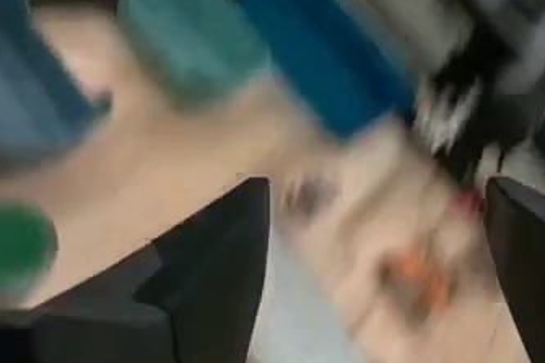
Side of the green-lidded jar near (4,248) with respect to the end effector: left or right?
Left
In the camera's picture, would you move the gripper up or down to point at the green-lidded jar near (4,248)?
Down
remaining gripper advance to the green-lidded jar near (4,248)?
9.9 centimetres
